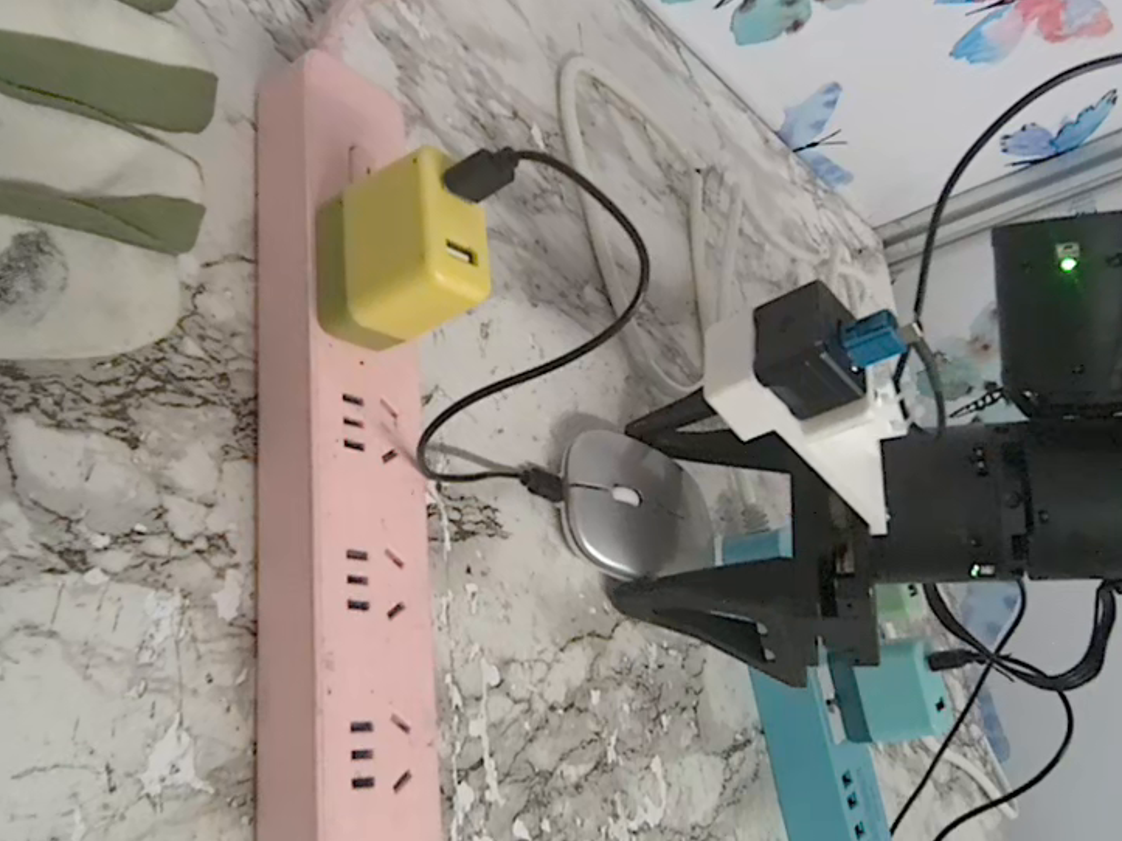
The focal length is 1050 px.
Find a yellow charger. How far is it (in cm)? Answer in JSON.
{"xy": [405, 252], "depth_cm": 27.6}
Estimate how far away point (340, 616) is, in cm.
27.1
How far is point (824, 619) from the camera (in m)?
0.359
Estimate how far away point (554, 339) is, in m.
0.445
